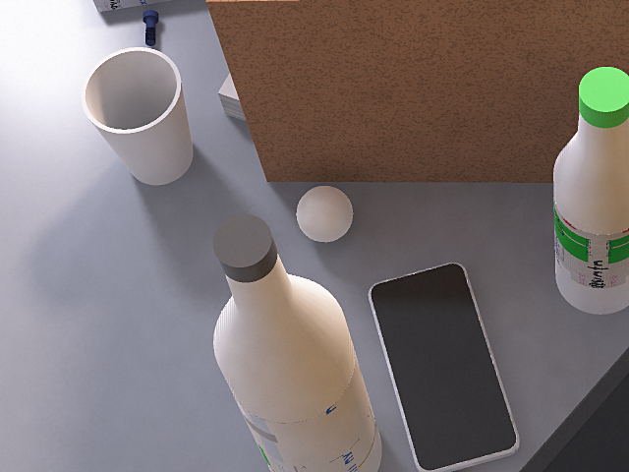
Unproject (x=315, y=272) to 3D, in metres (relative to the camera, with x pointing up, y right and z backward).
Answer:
(-0.026, 0.001, -1.111)

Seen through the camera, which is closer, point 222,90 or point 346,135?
point 346,135

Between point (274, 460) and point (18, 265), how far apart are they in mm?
286

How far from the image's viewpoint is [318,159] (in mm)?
1117

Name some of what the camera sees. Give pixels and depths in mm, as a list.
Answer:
- bolt (150, 26): 1222 mm
- ball (324, 213): 1089 mm

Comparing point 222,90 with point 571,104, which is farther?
point 222,90

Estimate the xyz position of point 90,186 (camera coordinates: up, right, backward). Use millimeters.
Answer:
(37, -166, -1172)

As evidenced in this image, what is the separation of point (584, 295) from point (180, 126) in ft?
1.00

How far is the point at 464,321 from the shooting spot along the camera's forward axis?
106.8 centimetres

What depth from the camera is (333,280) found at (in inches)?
43.54

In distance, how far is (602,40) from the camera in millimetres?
961

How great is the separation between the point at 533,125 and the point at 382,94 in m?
0.10

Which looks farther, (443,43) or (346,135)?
(346,135)

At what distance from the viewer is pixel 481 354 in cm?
105.5

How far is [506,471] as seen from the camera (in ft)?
3.35

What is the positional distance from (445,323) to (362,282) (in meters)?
0.07

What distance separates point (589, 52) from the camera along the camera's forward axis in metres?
0.97

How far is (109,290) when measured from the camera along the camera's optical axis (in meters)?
1.13
